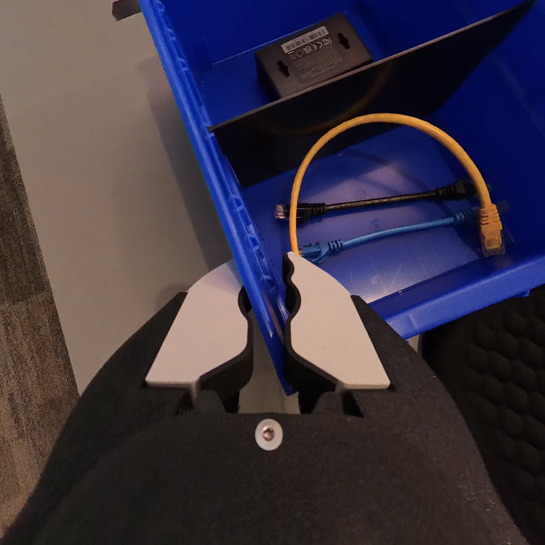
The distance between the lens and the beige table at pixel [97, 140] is 0.220 m.
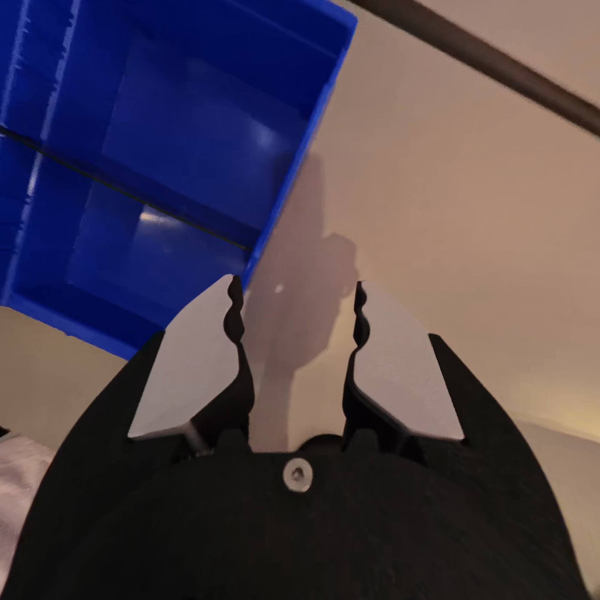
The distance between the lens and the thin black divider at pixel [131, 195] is 0.239 m.
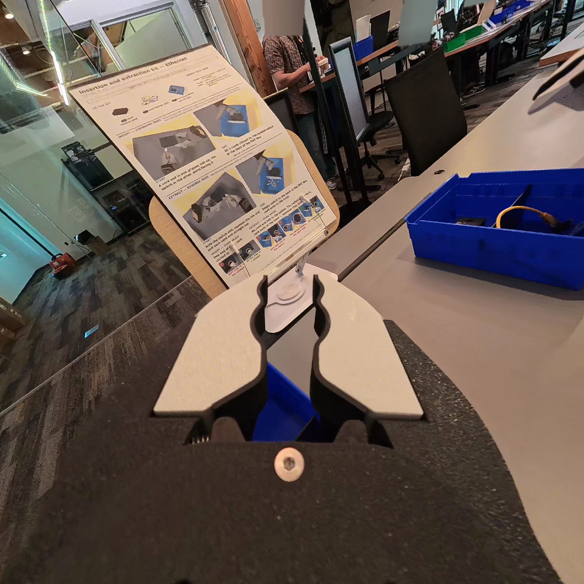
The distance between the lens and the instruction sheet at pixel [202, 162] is 0.435 m.
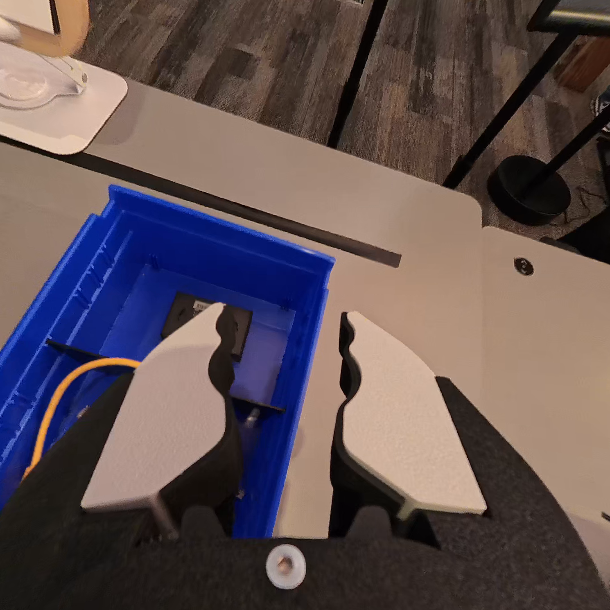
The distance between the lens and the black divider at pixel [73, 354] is 0.261 m.
